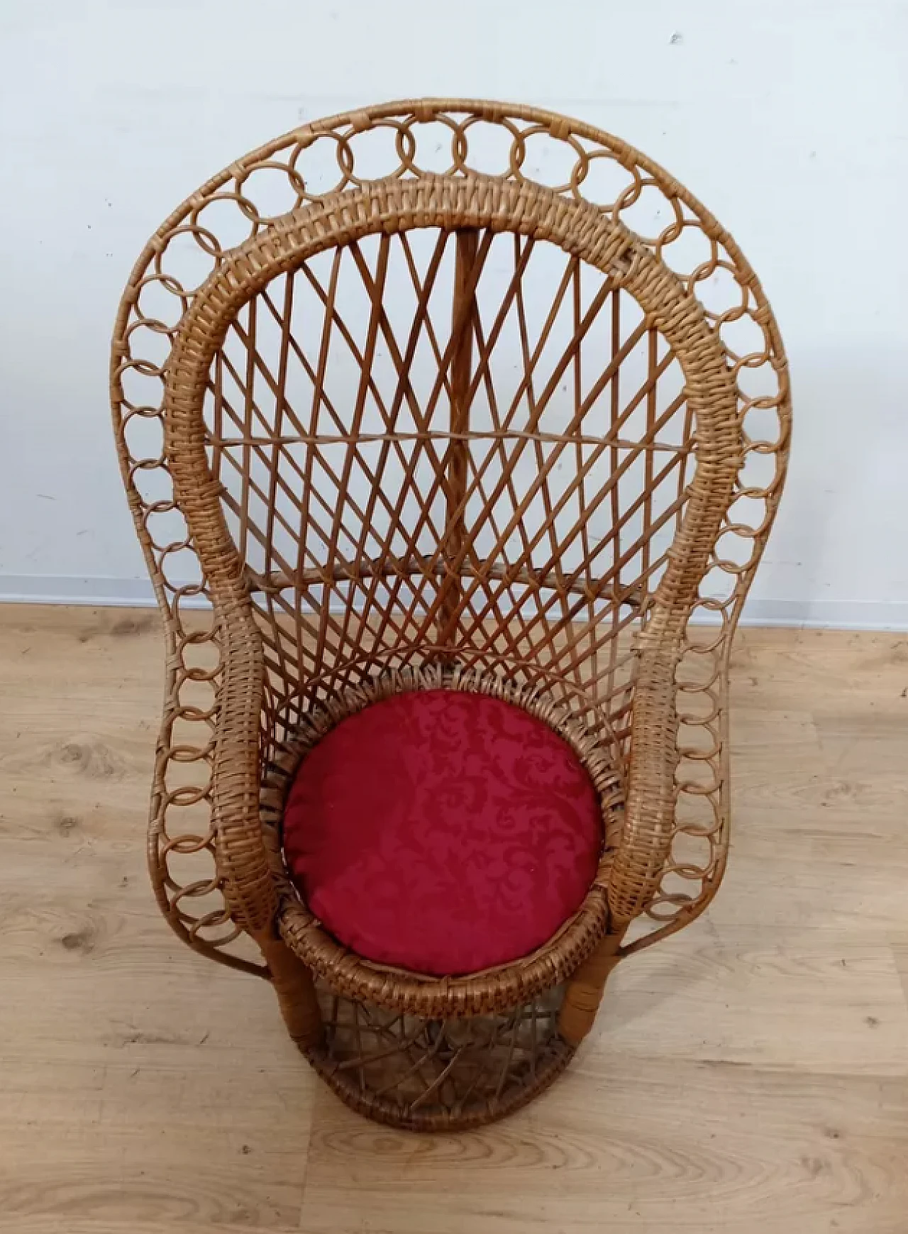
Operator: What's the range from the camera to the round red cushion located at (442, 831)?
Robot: approximately 130.2 cm
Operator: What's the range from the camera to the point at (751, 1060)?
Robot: approximately 152.5 cm
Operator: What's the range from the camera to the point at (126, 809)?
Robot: approximately 174.1 cm
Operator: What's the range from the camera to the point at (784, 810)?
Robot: approximately 175.5 cm
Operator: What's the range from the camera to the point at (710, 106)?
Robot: approximately 147.7 cm
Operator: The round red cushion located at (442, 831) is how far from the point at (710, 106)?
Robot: approximately 84.9 cm
